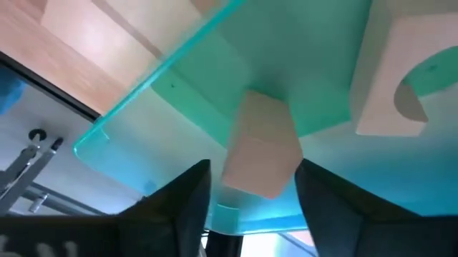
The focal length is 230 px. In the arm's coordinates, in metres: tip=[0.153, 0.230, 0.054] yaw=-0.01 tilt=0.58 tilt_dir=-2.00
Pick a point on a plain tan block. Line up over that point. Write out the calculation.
Plain tan block: at (262, 148)
Spot straight below the gripper: (253, 169)
Offset right in the picture: about 0.002 m
Offset up in the picture: about 0.016 m
Picture right, in the arm's axes = (cos(yaw), sin(yaw)) = (cos(-0.01), sin(-0.01)) = (1.000, -0.010)
Picture up, in the arm's axes = (-sin(yaw), cos(yaw)) = (0.010, 1.000)
Move = offset right * picture right + offset up * picture up = 0.002 * (1.000, -0.010) + 0.016 * (0.010, 1.000) = (0.002, 0.016) m
New position = tip + move = (0.153, 0.230) + (0.002, 0.016) = (0.155, 0.246) m
Length of the move = sqrt(0.002^2 + 0.016^2) = 0.016 m
Lined up already (within 0.02 m)? 0.016 < 0.02, so yes
